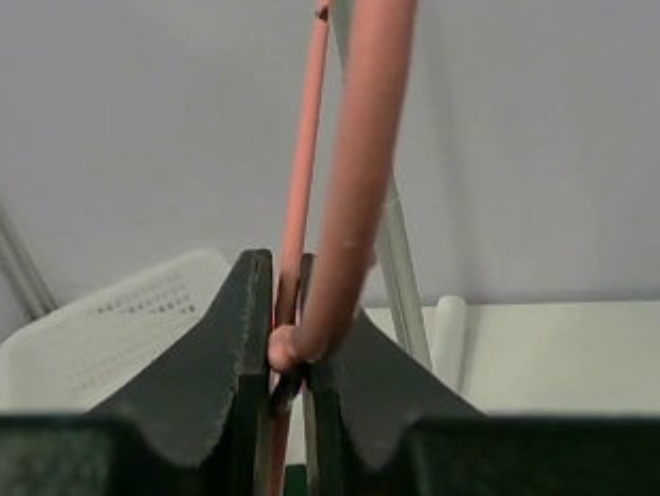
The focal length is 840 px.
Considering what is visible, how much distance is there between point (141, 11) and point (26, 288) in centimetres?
47.0

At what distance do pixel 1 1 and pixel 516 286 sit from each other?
0.630 meters

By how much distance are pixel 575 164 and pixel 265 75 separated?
31.1 cm

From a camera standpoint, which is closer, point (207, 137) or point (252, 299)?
point (252, 299)

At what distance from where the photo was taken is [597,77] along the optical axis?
2.362 ft

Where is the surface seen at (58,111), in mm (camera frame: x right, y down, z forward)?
(-313, -157, 938)

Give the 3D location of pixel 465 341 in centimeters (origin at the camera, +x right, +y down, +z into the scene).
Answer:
(13.4, 9.2, 85.1)

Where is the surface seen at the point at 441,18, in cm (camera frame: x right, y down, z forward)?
(9.9, -20.5, 73.0)

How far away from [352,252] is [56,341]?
91.2 centimetres

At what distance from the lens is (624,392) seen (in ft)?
2.436

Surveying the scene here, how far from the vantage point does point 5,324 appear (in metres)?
1.110

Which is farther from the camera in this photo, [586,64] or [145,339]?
[145,339]

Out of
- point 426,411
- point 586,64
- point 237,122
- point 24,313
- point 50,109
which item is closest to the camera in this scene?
point 426,411

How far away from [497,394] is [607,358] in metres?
0.106

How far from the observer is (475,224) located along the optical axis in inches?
33.50

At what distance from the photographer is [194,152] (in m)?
0.910

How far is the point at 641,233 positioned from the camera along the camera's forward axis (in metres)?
0.797

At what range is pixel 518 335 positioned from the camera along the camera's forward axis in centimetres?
84.4

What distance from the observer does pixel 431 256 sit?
2.925ft

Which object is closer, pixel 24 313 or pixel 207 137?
pixel 207 137

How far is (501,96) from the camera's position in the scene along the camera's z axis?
2.485ft

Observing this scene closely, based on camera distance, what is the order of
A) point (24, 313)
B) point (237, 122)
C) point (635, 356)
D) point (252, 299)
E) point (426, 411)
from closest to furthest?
point (426, 411) < point (252, 299) < point (635, 356) < point (237, 122) < point (24, 313)

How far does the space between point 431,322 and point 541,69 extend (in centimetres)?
30.0
